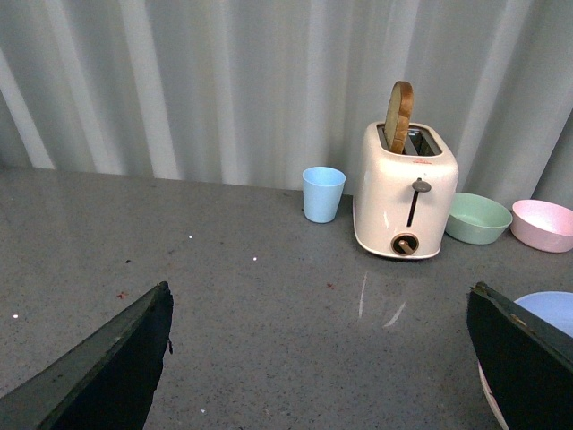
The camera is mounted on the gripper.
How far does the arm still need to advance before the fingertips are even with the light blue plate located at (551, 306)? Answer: 21.9 cm more.
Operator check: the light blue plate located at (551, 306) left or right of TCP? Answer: I'd say right.
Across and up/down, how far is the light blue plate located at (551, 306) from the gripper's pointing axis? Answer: Shift 29.1 cm to the right and 21.4 cm down.
